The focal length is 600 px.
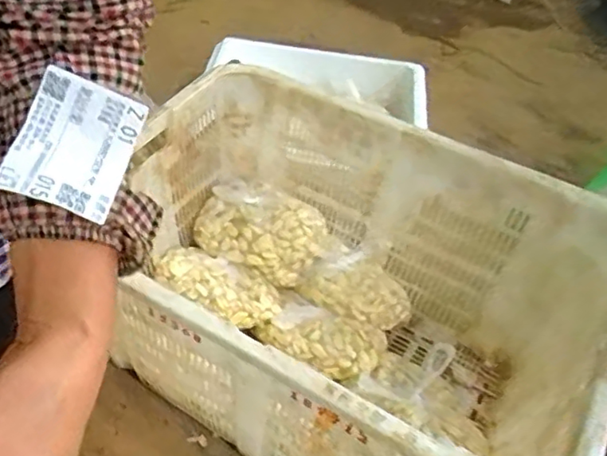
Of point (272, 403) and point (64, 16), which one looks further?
point (272, 403)

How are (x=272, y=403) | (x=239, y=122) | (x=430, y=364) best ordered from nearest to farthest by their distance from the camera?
(x=272, y=403) < (x=430, y=364) < (x=239, y=122)

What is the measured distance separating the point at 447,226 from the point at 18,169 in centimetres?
84.6

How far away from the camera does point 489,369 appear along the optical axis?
106.8 cm

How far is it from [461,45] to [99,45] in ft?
7.03

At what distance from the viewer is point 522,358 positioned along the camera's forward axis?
1.01 m

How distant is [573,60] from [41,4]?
2.25 m

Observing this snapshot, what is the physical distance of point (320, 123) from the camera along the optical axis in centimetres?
99.7

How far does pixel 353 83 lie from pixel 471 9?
1.35 m

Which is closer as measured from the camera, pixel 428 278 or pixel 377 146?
pixel 377 146

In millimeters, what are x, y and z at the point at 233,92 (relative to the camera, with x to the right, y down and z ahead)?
(-123, -236, 1037)

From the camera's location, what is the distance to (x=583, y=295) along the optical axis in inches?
34.37

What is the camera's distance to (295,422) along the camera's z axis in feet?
2.34

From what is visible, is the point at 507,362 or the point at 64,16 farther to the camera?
the point at 507,362

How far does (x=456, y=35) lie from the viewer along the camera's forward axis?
226.9 centimetres

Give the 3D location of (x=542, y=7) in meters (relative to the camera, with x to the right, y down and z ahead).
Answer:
(0.963, -0.897, 2.598)

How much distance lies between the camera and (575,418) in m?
0.67

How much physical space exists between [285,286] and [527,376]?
0.42 meters

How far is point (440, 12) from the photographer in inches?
97.90

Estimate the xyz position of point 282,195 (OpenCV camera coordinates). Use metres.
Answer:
(-0.041, -0.059, 1.111)

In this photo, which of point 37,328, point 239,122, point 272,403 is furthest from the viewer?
point 239,122

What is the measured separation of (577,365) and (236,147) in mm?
682

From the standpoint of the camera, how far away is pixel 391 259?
111.6 centimetres
